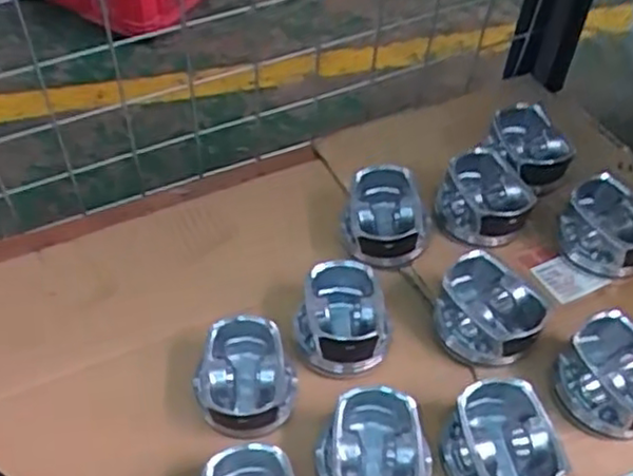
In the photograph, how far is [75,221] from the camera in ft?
2.08

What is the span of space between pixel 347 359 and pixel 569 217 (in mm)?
238

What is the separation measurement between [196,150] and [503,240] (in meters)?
0.53

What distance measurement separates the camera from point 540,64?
75.7 cm

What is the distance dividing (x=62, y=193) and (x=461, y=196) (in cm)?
57.1

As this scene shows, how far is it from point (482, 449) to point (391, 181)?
238mm

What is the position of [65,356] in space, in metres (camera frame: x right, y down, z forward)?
(-0.196, 0.093, 0.534)

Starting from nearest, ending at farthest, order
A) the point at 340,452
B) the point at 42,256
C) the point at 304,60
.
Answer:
the point at 340,452 → the point at 42,256 → the point at 304,60

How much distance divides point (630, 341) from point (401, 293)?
0.535 ft

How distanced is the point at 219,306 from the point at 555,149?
0.33 meters

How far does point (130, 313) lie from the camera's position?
0.57 metres

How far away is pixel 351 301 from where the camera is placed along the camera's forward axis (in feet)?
1.86

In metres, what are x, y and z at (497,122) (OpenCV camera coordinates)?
(0.161, -0.103, 0.668)

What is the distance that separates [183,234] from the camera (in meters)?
0.62

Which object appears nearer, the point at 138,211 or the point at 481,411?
the point at 481,411

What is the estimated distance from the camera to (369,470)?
1.626 ft

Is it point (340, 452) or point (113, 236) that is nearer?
point (340, 452)

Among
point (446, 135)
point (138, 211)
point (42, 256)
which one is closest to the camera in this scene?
point (42, 256)

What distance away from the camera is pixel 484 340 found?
534mm

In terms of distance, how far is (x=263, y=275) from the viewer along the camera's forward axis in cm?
61.3

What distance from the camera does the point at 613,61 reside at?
4.045ft

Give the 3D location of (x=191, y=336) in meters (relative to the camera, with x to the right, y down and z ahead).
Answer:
(-0.102, 0.080, 0.570)

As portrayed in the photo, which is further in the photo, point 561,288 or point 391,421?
point 561,288
